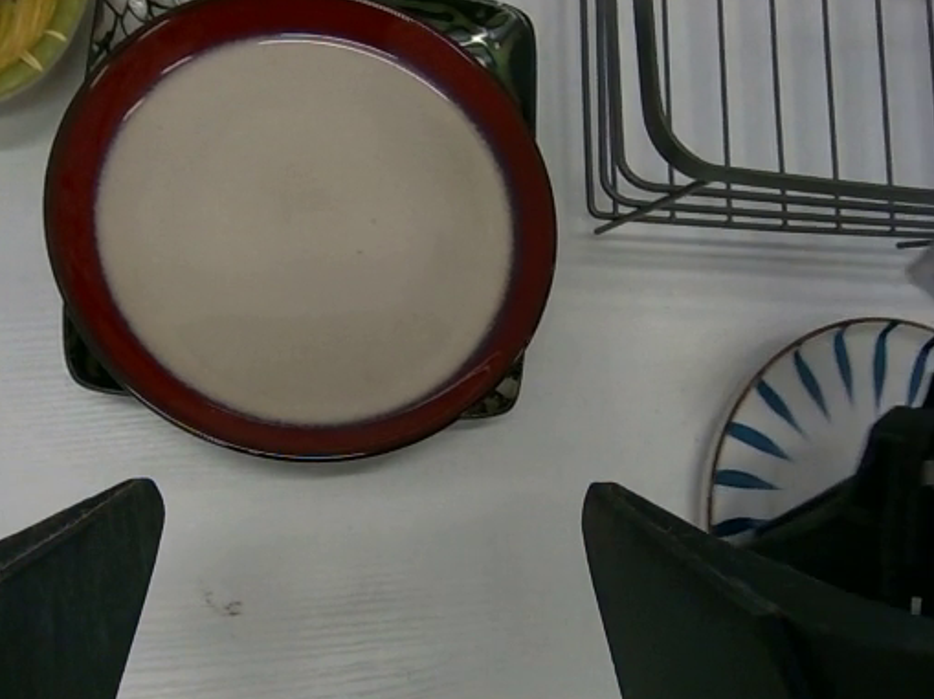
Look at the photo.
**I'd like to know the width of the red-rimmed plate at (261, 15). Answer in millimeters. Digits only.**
200

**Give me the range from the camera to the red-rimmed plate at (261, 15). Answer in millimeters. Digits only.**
295

